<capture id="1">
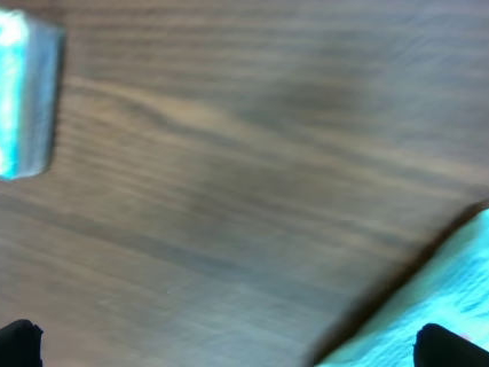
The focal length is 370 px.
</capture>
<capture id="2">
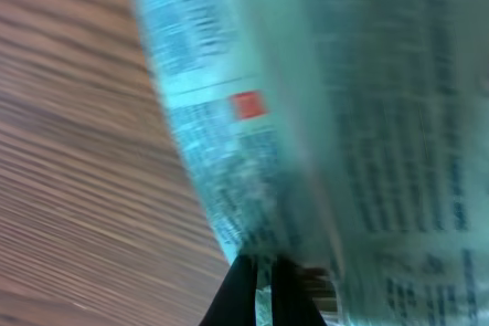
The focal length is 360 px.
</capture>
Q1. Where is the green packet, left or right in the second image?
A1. right

